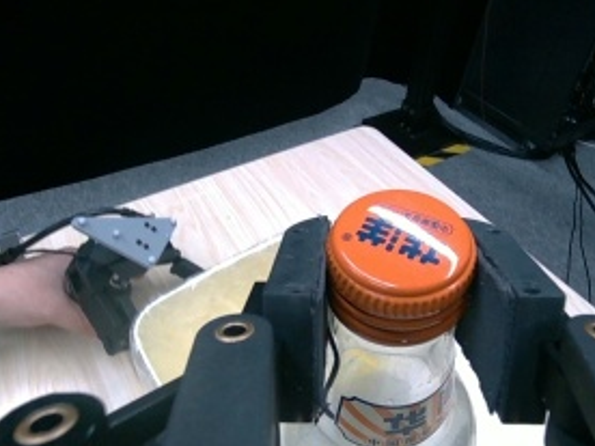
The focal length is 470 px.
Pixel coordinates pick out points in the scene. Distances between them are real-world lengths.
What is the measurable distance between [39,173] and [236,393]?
1.441 m

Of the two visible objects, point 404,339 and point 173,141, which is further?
point 173,141

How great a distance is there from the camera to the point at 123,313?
1.430 feet

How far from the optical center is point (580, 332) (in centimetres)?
6.5

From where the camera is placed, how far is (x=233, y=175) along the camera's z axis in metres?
0.677

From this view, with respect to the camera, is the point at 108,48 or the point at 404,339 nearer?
the point at 404,339

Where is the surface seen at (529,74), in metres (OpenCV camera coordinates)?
(0.853, -0.549, 1.636)

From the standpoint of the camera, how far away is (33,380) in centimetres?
46.1

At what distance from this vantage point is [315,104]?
5.484 ft

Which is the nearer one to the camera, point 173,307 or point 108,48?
point 173,307

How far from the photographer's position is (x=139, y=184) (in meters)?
1.456

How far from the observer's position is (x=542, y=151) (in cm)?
173.3

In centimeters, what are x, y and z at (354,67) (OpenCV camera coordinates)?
(20.8, -55.8, 167.2)

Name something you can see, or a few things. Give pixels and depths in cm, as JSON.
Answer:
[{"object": "cap", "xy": [402, 248], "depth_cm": 8.5}, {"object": "labelled bottle", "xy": [384, 419], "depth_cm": 9.5}]

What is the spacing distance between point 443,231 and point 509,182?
173.8 cm

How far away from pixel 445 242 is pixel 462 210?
1.918ft

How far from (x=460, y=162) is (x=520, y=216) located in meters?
0.326

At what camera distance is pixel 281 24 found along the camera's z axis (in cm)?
140.5
